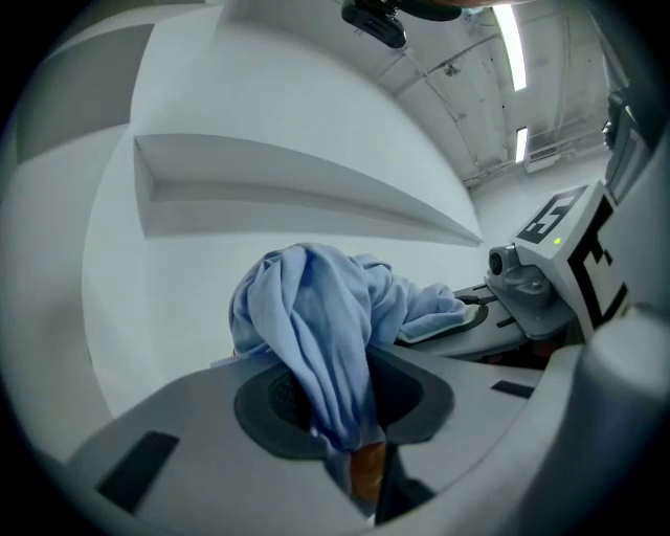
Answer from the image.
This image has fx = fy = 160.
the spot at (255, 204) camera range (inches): 15.2
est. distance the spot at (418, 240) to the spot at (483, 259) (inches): 149.6
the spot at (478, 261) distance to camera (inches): 105.6
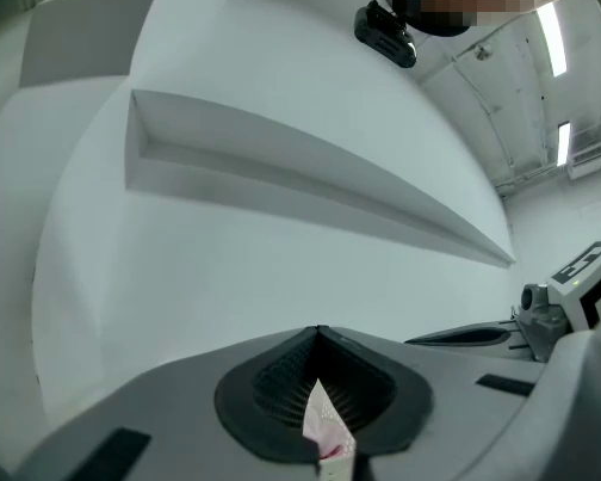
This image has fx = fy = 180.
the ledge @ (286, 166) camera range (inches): 21.7
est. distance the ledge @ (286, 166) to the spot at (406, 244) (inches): 23.9
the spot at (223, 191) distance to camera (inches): 18.0
